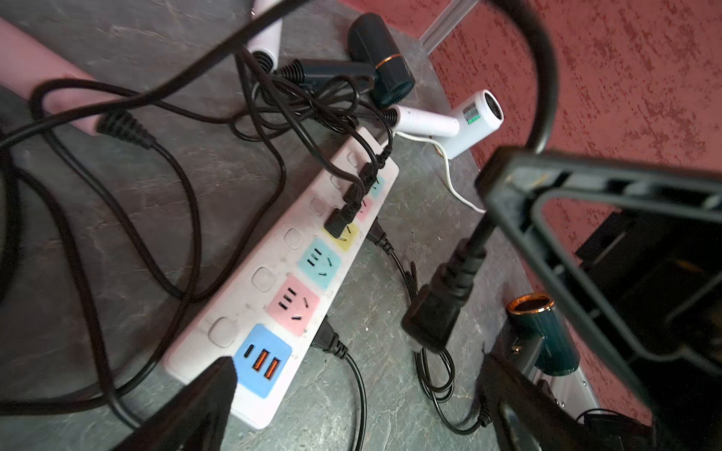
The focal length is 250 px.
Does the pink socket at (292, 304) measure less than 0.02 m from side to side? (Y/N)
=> N
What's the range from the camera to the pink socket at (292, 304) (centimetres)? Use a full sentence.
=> The camera is separated from the pink socket at (292, 304) by 20.1 cm.
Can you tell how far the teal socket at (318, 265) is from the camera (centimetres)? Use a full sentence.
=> From the viewpoint of this photo, the teal socket at (318, 265) is 22.6 cm away.
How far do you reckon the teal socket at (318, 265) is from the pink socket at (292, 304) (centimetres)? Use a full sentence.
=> The vector from the teal socket at (318, 265) to the pink socket at (292, 304) has a length of 3.9 cm.
